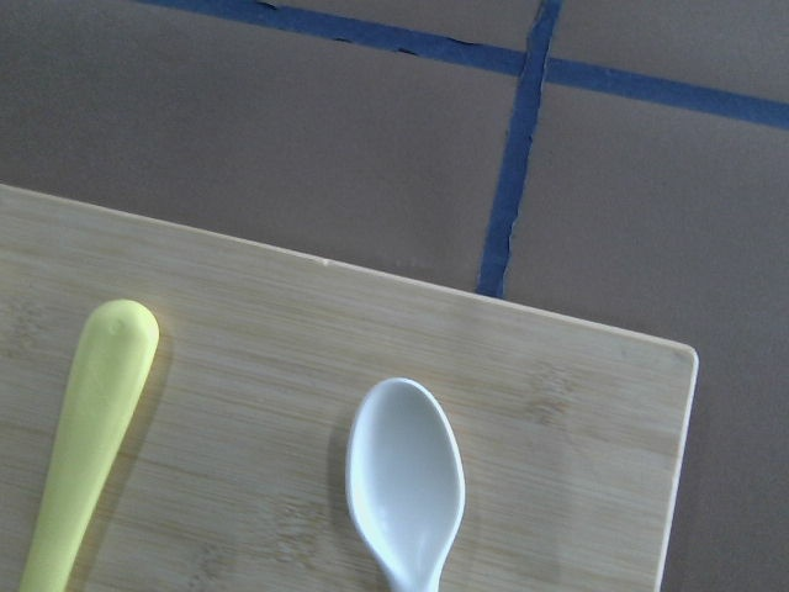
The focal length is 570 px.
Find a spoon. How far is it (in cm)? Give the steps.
Pixel: (403, 469)
Opposite edges: (347, 485), (464, 485)
Apparent size = 464 - 347 = 117 px
Physical size ≈ 3.5 cm
Depth = focal length × physical size / apparent size = 570 × 3.5 / 117 = 17.1 cm
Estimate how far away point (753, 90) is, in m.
0.207
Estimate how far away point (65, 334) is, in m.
0.180
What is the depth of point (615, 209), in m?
0.200
